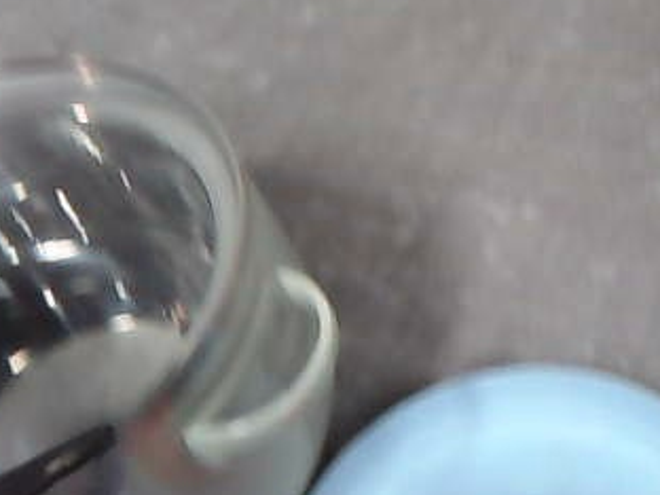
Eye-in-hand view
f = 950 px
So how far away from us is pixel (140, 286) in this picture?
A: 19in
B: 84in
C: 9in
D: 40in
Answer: A: 19in
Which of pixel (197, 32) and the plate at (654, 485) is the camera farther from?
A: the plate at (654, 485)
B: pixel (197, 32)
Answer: B: pixel (197, 32)
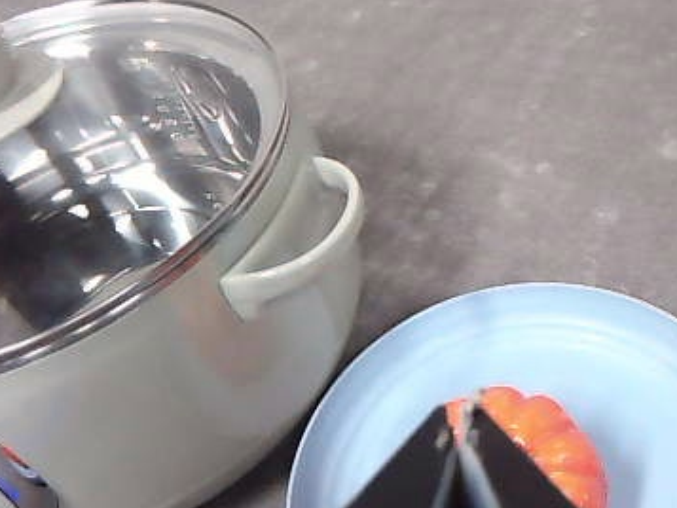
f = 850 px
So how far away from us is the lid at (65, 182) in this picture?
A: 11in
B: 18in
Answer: B: 18in
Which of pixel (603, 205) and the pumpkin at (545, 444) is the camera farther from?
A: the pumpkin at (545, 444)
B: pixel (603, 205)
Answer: B: pixel (603, 205)
